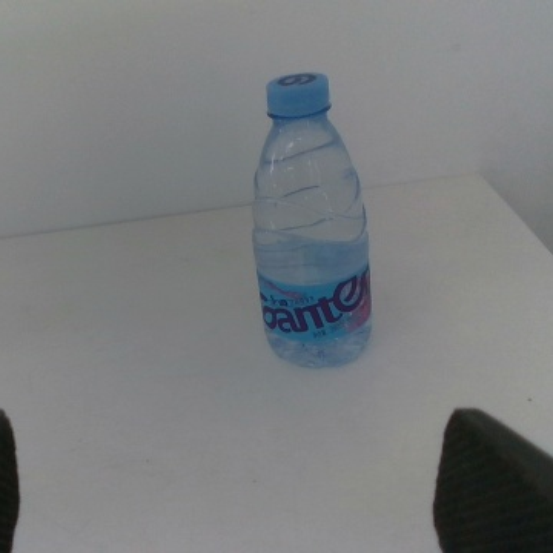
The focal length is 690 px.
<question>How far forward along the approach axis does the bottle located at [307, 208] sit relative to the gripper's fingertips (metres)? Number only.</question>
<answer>0.257</answer>
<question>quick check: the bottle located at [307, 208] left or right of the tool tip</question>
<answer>right</answer>
